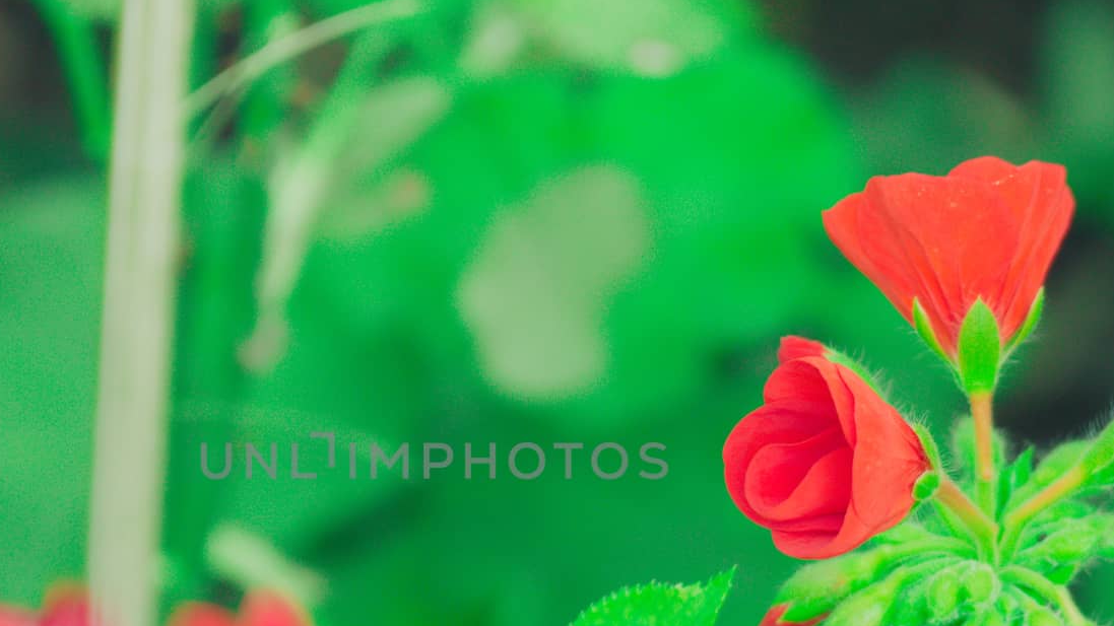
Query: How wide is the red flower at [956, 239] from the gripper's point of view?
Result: 0.9 inches
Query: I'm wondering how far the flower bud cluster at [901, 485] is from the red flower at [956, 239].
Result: 1.1 inches
